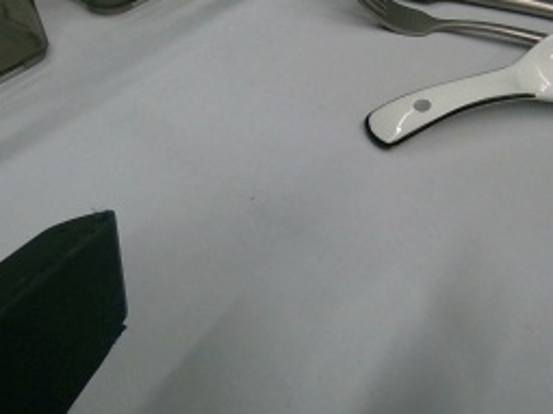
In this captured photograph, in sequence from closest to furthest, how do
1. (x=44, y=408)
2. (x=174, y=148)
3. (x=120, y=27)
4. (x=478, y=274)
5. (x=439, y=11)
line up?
(x=44, y=408), (x=478, y=274), (x=174, y=148), (x=120, y=27), (x=439, y=11)

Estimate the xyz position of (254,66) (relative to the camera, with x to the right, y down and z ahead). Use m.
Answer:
(-0.008, -0.057, 0.188)

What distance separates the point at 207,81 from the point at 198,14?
1.79 inches

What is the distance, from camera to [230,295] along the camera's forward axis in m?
0.13

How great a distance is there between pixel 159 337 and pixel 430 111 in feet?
0.38

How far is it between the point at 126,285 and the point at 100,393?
2.8 centimetres

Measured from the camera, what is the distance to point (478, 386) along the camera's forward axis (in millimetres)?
118

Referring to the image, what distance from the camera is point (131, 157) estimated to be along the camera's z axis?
156mm

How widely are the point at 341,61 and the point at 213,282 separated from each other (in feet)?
0.37

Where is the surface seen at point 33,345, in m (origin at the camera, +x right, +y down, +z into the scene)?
(-0.033, 0.019, 0.066)

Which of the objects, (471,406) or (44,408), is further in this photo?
(471,406)

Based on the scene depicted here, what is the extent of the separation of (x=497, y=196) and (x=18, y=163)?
157 mm

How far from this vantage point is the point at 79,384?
0.08 m

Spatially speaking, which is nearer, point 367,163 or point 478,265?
point 478,265

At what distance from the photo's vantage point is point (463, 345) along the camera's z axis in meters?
0.12

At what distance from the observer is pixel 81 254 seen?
74 mm

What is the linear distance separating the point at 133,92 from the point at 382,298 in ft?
0.38

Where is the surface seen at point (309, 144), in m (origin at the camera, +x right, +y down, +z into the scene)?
(0.012, -0.022, 0.165)

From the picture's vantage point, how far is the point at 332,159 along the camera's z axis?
0.530 feet

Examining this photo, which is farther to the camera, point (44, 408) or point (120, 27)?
point (120, 27)

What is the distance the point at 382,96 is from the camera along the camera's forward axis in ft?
0.60

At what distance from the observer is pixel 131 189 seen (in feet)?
0.48

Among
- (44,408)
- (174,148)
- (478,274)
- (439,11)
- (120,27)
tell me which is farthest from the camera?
(439,11)
